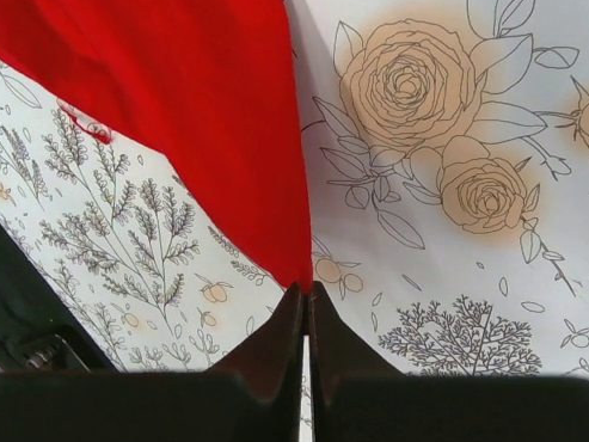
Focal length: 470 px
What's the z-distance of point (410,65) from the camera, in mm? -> 137 mm
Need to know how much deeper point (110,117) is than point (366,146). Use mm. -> 31 mm
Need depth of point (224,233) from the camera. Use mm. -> 184 mm
